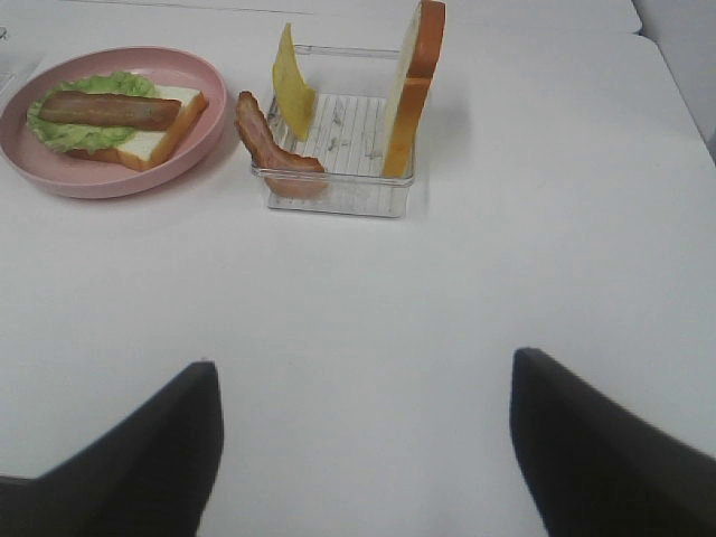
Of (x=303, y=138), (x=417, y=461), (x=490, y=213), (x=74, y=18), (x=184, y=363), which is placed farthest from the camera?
(x=74, y=18)

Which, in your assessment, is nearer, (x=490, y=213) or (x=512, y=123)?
(x=490, y=213)

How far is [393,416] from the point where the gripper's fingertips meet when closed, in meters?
0.253

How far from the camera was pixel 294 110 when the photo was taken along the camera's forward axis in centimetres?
52.6

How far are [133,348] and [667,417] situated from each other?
357 mm

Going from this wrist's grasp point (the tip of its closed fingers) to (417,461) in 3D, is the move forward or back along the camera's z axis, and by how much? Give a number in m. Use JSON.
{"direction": "forward", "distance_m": 0.222}

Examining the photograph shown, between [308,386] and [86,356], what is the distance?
0.156 metres

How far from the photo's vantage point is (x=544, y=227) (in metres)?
0.465

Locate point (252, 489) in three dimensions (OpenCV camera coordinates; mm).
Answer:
(-63, 143, 333)

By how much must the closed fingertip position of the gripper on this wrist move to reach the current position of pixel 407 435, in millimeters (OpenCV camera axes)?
(31, 87, 232)

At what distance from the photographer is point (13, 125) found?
51.1 centimetres

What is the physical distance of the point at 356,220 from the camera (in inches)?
18.51

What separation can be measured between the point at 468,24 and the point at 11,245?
1.753 ft

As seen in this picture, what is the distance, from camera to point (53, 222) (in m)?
0.468

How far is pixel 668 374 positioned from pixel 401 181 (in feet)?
0.752

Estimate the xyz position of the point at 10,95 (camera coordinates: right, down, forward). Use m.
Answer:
(-0.357, -0.156, 0.580)

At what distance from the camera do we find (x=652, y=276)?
17.04 inches

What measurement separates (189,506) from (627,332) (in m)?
0.374

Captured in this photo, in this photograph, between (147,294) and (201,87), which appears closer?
(147,294)

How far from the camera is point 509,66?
614mm

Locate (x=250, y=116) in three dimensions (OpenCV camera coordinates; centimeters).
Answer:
(-8.5, -10.2, 43.8)

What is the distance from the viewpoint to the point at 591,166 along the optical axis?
0.513 meters

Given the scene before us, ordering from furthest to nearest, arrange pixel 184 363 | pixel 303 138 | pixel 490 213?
pixel 303 138 → pixel 490 213 → pixel 184 363

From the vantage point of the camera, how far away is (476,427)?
35.6 centimetres

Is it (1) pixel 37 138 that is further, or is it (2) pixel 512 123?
(2) pixel 512 123

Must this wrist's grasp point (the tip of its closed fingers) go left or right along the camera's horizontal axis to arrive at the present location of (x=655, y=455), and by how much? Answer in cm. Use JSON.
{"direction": "right", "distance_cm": 4.0}

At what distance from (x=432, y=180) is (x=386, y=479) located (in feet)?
0.865
